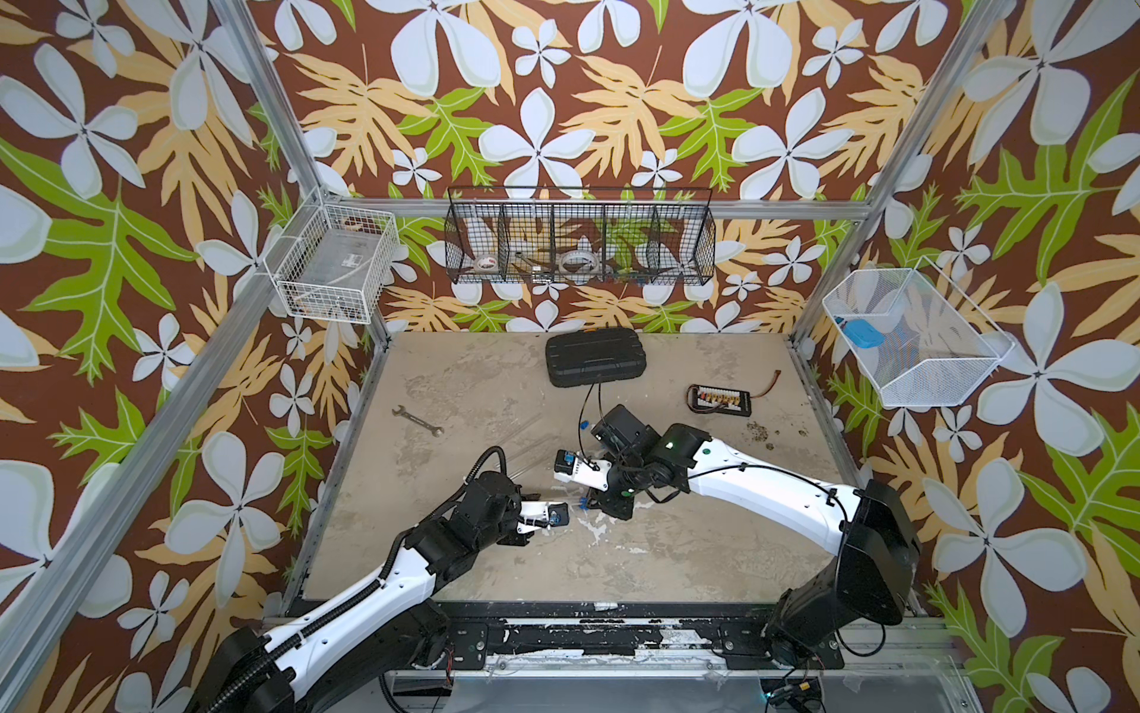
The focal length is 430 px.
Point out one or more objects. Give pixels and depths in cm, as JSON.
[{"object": "battery charging board with wires", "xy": [702, 397], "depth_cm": 107.9}, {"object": "blue object in basket", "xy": [864, 334], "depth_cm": 87.2}, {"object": "white mesh basket", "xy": [922, 345], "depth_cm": 82.6}, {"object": "black base rail", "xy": [591, 637], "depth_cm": 77.0}, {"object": "small steel wrench", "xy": [401, 411], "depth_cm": 107.4}, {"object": "white wire basket", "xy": [332, 259], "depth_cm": 87.0}]
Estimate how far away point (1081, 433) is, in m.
0.559
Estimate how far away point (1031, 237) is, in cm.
63.2
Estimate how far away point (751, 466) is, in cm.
52.7
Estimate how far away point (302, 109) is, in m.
0.812
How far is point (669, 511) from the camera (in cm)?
91.4
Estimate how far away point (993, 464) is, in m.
0.680
